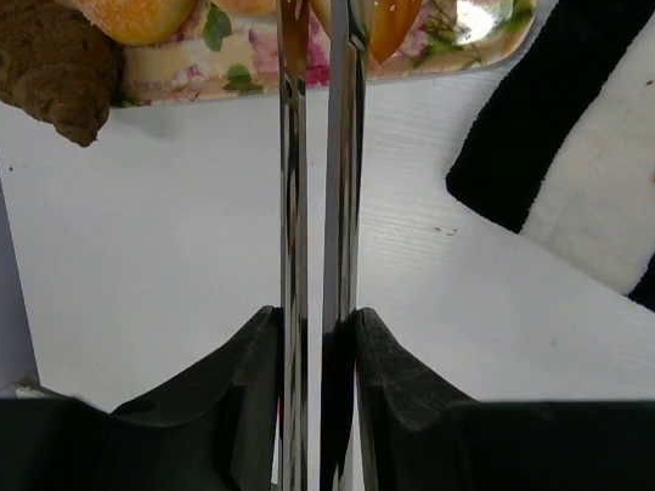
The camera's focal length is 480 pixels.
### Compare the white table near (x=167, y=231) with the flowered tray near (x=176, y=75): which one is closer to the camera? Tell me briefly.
That's the flowered tray.

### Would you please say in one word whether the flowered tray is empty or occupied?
Occupied

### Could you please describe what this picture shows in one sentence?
A black gripper with two long, shiny metal arms reaches over a white table towards a flowered tray holding rounded, orange-yellow items, with a brown, rough-looking item at the left and a black and white cloth at the right.

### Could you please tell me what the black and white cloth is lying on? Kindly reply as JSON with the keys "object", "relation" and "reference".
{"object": "black and white cloth", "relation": "on", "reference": "white table"}

